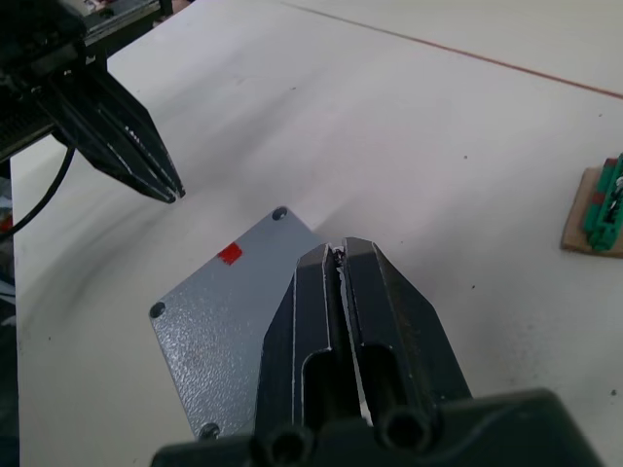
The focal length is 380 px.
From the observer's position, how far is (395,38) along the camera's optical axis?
0.992 feet

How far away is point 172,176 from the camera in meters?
0.148

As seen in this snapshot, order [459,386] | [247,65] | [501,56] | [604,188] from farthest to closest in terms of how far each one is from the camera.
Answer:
1. [247,65]
2. [501,56]
3. [604,188]
4. [459,386]

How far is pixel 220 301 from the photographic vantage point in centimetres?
13.7

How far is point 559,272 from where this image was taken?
153mm

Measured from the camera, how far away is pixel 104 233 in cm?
25.2

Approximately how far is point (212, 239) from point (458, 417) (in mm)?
185

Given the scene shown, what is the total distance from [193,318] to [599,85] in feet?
0.802

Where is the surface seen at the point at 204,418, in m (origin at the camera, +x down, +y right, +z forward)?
(0.056, -0.032, 0.113)

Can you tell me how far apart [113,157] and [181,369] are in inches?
3.26

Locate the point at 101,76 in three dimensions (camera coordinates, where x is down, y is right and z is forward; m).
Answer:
(-0.065, -0.090, 0.161)

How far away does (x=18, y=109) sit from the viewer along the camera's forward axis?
6.19 inches

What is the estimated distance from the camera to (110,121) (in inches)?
5.98

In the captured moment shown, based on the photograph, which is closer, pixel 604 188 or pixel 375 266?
pixel 375 266

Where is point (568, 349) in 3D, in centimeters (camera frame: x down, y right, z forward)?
(4.3, 9.2, 13.6)

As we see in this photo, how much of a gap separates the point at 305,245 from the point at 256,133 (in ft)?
0.502

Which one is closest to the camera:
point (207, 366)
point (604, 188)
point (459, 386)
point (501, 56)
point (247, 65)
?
point (459, 386)

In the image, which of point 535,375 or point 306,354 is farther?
point 535,375

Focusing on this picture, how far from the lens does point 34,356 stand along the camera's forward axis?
0.202m

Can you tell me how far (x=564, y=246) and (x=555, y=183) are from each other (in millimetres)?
37

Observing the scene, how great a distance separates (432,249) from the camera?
174 millimetres

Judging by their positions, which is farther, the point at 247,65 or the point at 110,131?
the point at 247,65

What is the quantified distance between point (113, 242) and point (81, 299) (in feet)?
0.132
